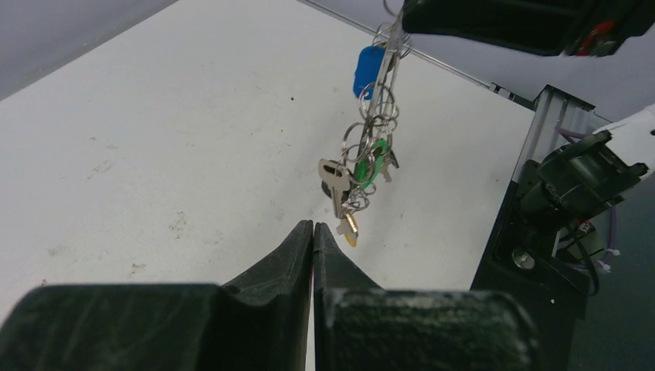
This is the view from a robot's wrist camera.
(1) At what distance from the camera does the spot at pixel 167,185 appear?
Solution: 44.8 centimeters.
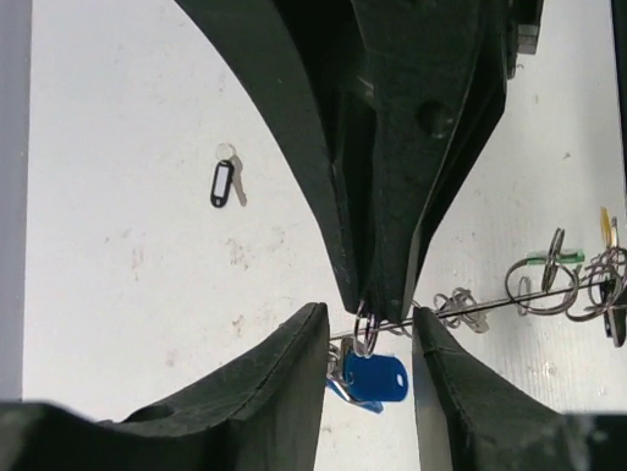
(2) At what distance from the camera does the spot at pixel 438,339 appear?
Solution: 11.0 centimeters.
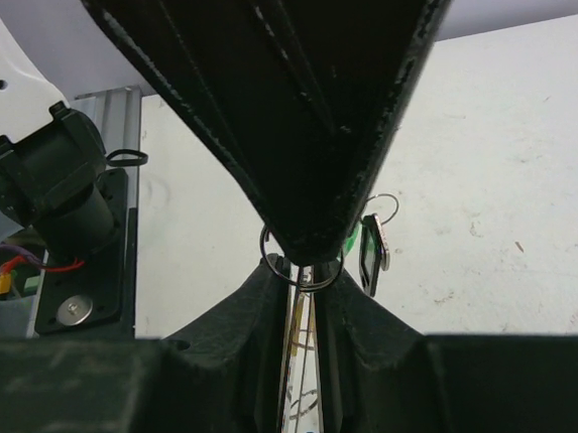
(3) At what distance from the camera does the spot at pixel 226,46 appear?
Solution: 7.8 centimeters.
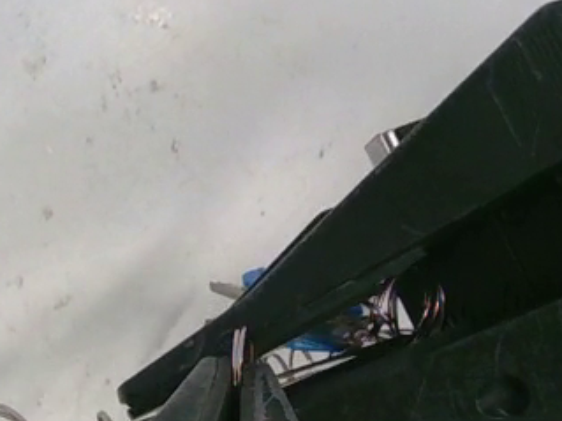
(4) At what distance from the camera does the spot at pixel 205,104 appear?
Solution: 42.6 centimeters.
